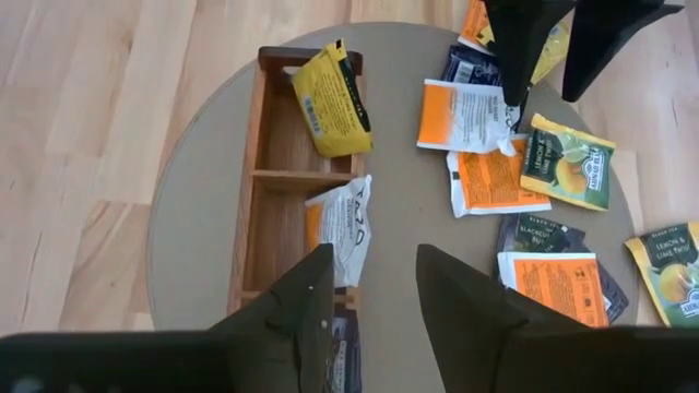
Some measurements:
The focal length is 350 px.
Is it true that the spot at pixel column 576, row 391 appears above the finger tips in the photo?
No.

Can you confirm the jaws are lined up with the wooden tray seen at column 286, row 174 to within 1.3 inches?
No.

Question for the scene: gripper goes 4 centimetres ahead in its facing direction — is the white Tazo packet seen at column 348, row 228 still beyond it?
Yes.

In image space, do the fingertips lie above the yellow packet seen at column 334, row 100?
No.

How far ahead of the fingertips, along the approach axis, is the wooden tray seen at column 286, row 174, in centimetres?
12.3

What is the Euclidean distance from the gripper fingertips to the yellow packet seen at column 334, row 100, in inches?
5.4

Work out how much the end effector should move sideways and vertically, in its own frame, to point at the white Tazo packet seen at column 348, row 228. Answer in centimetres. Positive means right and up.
-0.9, -3.3

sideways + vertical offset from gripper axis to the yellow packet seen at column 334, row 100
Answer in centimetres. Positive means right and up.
-1.8, 3.5

